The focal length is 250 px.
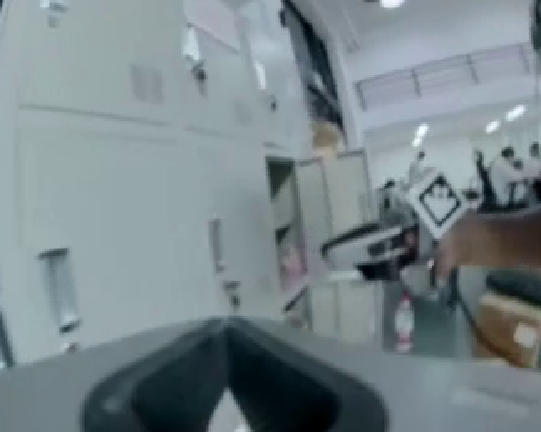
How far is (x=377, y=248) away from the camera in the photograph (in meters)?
0.324

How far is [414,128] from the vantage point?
569.8 centimetres

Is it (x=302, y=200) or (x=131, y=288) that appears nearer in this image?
(x=131, y=288)

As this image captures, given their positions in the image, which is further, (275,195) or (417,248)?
(275,195)

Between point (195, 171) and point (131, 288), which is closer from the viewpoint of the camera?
point (131, 288)

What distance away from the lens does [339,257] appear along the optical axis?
337 mm

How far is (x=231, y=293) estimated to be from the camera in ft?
1.550

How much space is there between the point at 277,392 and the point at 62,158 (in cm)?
33.6

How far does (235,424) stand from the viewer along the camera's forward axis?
0.498m

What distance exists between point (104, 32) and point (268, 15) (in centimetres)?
233.5

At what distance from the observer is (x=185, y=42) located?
1.448ft

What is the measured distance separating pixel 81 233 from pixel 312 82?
160.24 inches

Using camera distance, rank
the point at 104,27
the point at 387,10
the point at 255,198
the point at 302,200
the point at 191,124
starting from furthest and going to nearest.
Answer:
1. the point at 387,10
2. the point at 302,200
3. the point at 255,198
4. the point at 191,124
5. the point at 104,27

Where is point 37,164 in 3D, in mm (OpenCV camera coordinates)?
(-271, -57, 216)

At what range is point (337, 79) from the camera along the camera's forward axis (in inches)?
208.28

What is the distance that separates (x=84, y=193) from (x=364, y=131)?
22.274ft

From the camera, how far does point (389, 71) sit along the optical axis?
216.19 inches

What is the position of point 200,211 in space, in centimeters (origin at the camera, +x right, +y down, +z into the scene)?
(-13.0, -0.7, 45.7)

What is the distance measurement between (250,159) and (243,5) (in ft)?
5.300

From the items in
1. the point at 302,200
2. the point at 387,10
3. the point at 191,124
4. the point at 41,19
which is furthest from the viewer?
the point at 387,10

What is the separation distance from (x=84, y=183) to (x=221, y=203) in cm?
28.3

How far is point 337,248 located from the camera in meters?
0.334

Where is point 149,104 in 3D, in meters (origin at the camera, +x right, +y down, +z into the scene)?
(-0.198, -0.188, 0.365)
